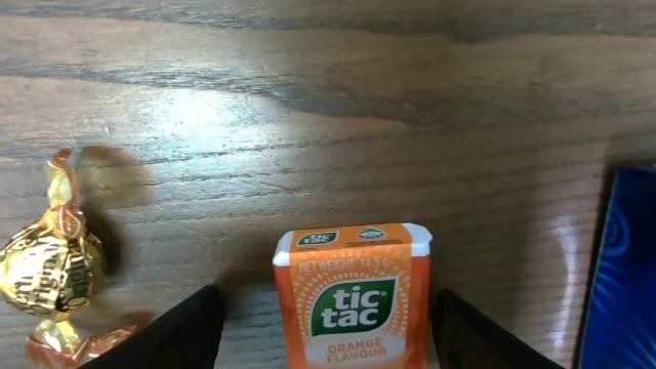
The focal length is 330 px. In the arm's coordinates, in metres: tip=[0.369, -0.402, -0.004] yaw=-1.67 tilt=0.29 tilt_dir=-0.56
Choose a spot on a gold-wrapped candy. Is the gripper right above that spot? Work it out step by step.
Gold-wrapped candy: pixel (46, 268)
Where the gripper would land: (321, 308)
Error right in the image ≈ -0.071 m
Error up in the image ≈ 0.018 m
Image right, in the arm's axes = (cos(yaw), sin(yaw)) = (cos(-1.67), sin(-1.67)) = (-0.099, -0.995)
Image up, in the arm's axes = (-sin(yaw), cos(yaw)) = (0.995, -0.099)
Move = error right · image right + error up · image up = -0.071 · (-0.099, -0.995) + 0.018 · (0.995, -0.099) = (0.025, 0.069) m
Goal = tip + move = (0.369, -0.402) + (0.025, 0.069) = (0.394, -0.333) m
Distance to move = √(0.025² + 0.069²) = 0.073 m
Lined up (within 0.02 m)? 0.073 ≥ 0.02, so no
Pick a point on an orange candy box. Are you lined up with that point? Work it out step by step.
Orange candy box: pixel (352, 297)
Where the gripper would land: (321, 308)
Error right in the image ≈ 0.006 m
Error up in the image ≈ 0.011 m
Image right, in the arm's axes = (cos(yaw), sin(yaw)) = (cos(-1.67), sin(-1.67)) = (-0.099, -0.995)
Image up, in the arm's axes = (-sin(yaw), cos(yaw)) = (0.995, -0.099)
Move = error right · image right + error up · image up = 0.006 · (-0.099, -0.995) + 0.011 · (0.995, -0.099) = (0.010, -0.007) m
Goal = tip + move = (0.369, -0.402) + (0.010, -0.007) = (0.379, -0.409) m
Distance to move = √(0.010² + (-0.007)²) = 0.012 m
Lined up (within 0.02 m)? 0.012 < 0.02, so yes
